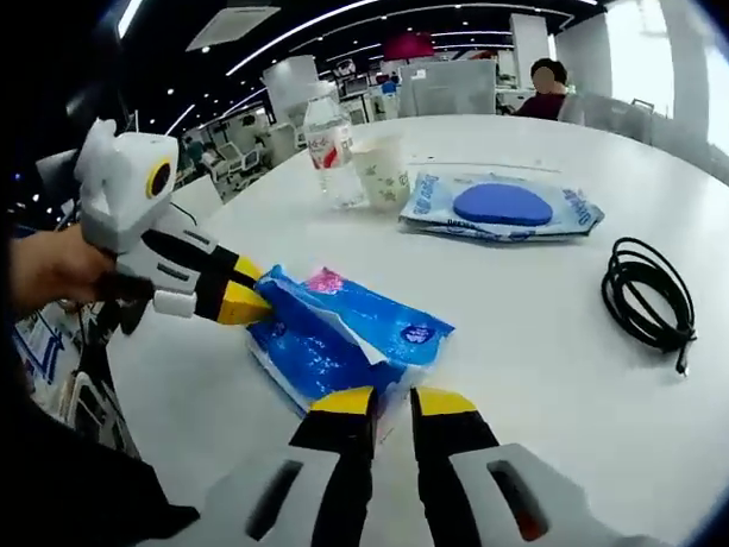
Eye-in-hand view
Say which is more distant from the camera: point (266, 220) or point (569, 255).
Point (266, 220)
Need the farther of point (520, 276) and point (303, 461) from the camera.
Point (520, 276)
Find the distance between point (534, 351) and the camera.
14.2 centimetres
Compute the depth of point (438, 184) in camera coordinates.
30.2 centimetres
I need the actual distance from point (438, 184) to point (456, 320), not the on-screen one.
19.5 centimetres
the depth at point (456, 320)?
18.1 centimetres
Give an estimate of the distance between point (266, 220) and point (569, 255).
44.3 centimetres
